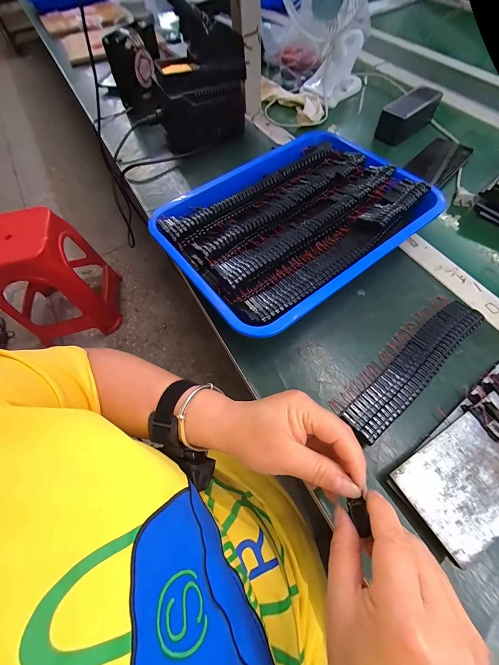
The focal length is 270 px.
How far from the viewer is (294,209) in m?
0.39

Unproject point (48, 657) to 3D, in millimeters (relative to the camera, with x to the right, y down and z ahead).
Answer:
(-94, 152, 127)

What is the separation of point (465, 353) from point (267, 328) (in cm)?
23.6

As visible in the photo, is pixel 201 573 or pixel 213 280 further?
pixel 213 280

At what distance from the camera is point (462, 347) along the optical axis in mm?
320

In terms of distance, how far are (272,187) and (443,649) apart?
46.9 centimetres

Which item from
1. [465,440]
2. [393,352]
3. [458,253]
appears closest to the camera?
[465,440]

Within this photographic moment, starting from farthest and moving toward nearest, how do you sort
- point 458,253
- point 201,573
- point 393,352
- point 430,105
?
point 430,105, point 458,253, point 393,352, point 201,573

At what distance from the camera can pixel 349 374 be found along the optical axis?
310 millimetres

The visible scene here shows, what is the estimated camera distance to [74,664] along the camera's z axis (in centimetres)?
13.2

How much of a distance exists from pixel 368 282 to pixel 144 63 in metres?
0.68

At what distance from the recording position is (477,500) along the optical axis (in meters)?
0.24

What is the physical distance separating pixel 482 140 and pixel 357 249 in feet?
1.43

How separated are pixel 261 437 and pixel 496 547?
23.2 centimetres

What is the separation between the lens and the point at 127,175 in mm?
513

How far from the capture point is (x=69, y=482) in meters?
0.17

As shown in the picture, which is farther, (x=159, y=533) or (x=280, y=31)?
(x=280, y=31)

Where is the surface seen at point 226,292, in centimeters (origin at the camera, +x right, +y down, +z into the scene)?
(-2.8, -4.9, 33.1)

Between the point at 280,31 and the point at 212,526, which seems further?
the point at 280,31

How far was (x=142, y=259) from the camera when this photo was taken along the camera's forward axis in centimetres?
147.9

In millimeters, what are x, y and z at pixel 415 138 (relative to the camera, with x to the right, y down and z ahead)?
(331, -387, 538)

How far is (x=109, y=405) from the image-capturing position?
0.901 ft

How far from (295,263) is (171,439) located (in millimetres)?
259
